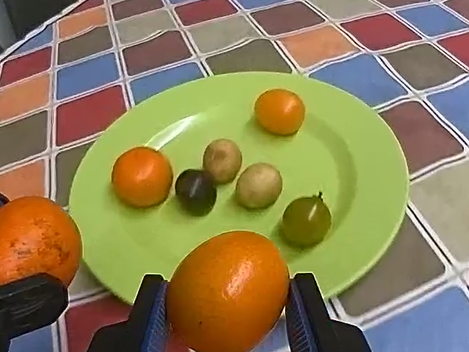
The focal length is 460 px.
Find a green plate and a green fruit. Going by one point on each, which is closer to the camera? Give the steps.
Green plate: pixel (346, 153), depth ≈ 29.9 cm
Green fruit: pixel (309, 217), depth ≈ 24.5 cm
Compare the depths: 24.5 < 29.9
Closer to the camera: green fruit
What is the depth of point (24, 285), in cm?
11.8
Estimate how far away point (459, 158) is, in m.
0.297
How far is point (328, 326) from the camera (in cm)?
9.2
